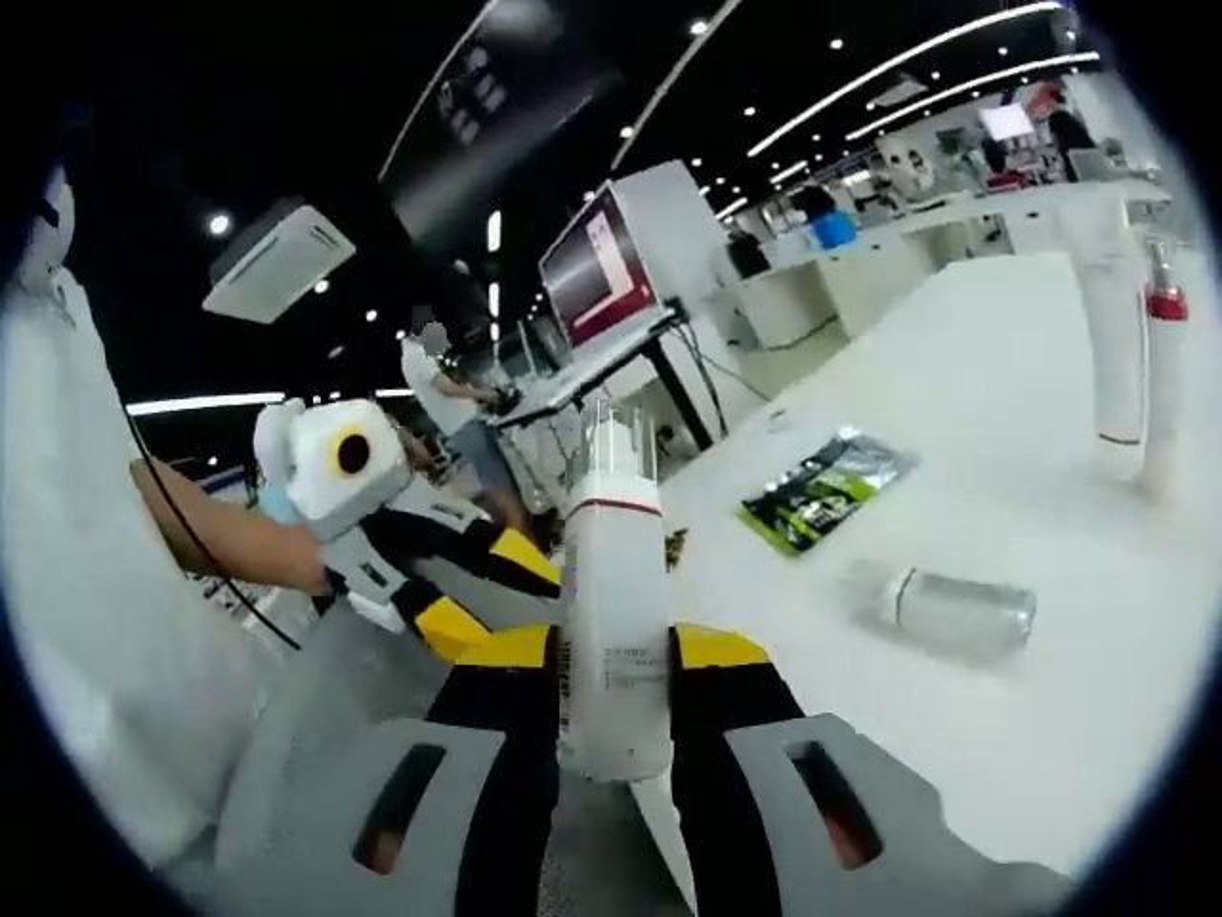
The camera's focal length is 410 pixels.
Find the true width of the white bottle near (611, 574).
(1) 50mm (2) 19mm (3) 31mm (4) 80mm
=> (3) 31mm
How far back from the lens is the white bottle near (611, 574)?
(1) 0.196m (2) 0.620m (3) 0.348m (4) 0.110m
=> (4) 0.110m
